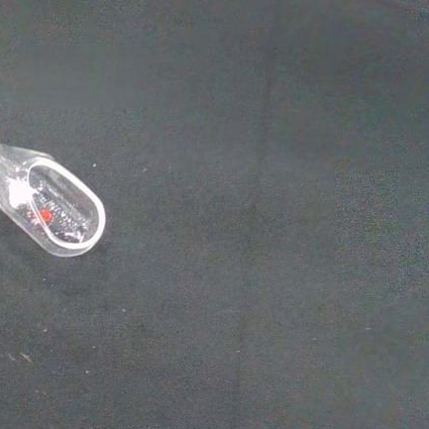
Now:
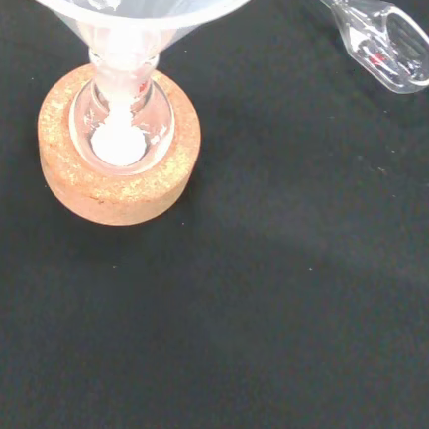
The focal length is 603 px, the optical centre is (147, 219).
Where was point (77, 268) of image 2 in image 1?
out of view
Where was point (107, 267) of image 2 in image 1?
out of view
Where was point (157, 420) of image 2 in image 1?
out of view
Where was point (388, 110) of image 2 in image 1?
[48, 277]
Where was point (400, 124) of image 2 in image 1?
[61, 294]
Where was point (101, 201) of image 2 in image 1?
out of view
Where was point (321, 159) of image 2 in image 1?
out of view
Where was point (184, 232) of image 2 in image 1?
out of view
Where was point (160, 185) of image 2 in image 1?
out of view
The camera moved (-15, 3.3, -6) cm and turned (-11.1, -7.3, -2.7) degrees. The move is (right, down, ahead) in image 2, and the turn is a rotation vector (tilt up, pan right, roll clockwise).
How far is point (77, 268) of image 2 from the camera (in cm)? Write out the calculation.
Same point in image 1: out of view, so can't triangulate
Estimated depth ≈ 29.2 cm
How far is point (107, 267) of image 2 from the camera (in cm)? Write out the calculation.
Same point in image 1: out of view, so can't triangulate
Estimated depth ≈ 29.4 cm
